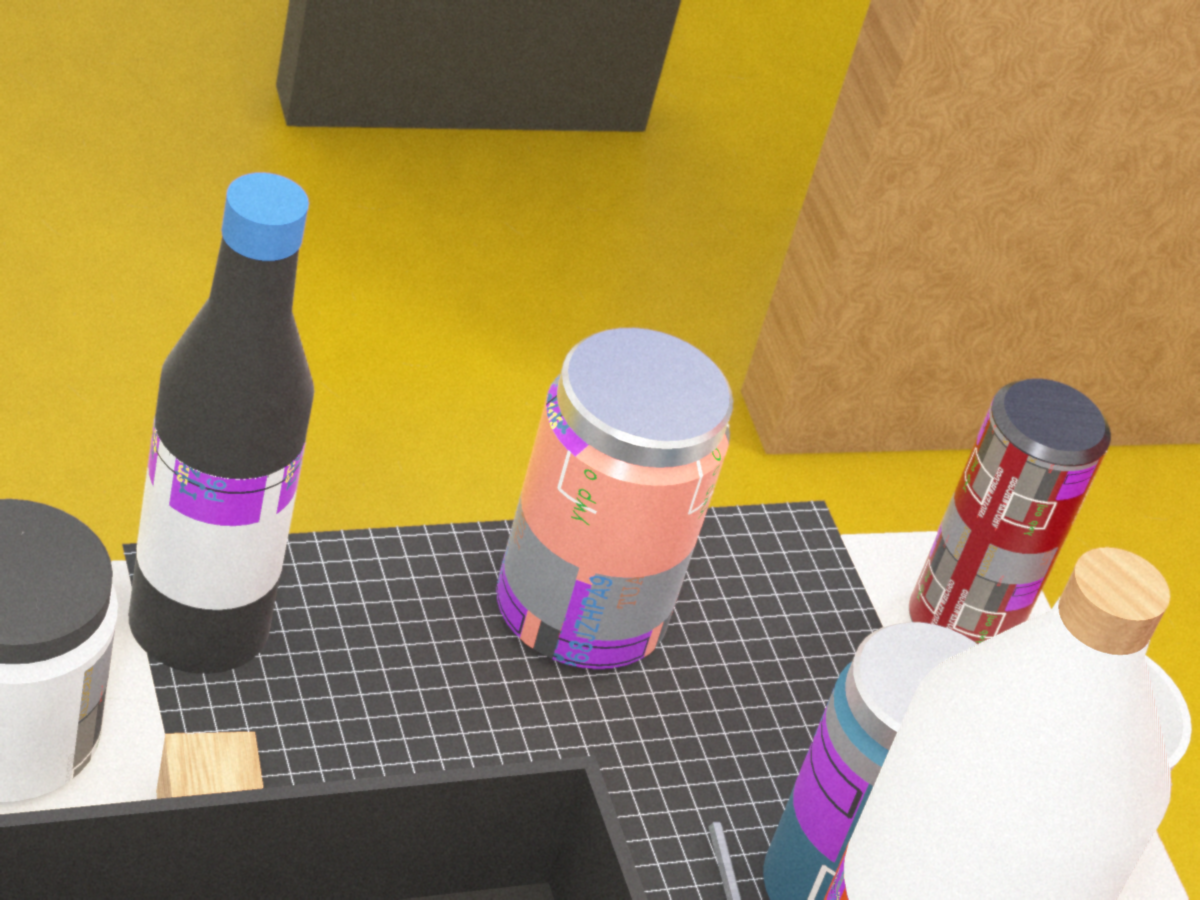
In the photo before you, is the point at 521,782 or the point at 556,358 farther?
the point at 556,358

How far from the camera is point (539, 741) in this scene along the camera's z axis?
3.745ft

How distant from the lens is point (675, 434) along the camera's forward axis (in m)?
1.090

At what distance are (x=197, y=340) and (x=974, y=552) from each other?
1.191 feet

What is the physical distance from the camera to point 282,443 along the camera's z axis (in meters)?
1.050

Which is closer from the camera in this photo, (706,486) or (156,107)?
(706,486)

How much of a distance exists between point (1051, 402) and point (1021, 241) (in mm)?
1346

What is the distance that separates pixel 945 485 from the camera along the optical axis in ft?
8.641

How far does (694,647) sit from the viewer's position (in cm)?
120.0

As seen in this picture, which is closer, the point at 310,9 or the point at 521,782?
the point at 521,782

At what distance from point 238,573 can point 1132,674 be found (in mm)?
404

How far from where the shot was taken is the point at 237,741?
1062 mm

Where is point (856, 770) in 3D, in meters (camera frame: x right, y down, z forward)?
(0.097, 0.121, 1.025)

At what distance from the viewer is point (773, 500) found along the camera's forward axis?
8.420ft

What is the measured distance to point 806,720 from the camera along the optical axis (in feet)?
3.879

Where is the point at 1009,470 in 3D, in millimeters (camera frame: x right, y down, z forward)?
(174, 9, 1151)

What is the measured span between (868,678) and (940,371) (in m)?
1.587
